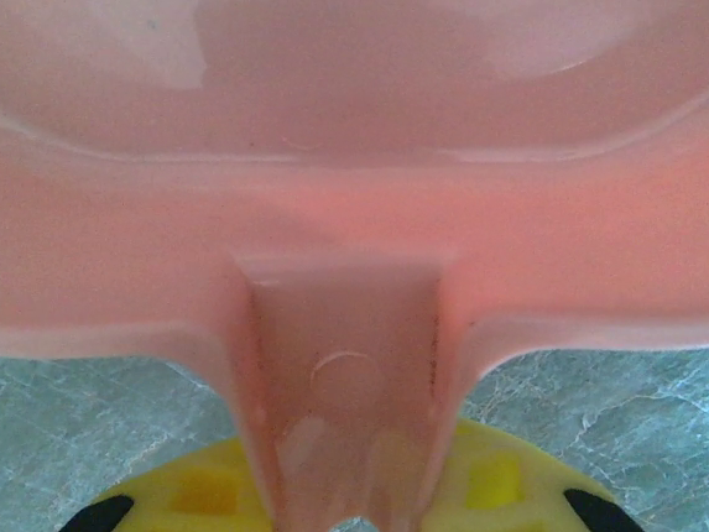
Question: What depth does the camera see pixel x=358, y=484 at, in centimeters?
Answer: 7.7cm

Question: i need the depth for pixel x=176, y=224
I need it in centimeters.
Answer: 6.5cm

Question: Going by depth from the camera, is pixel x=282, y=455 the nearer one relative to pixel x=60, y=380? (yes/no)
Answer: yes

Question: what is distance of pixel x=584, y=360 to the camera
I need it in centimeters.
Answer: 9.5cm

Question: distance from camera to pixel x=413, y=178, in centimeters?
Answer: 7.1cm

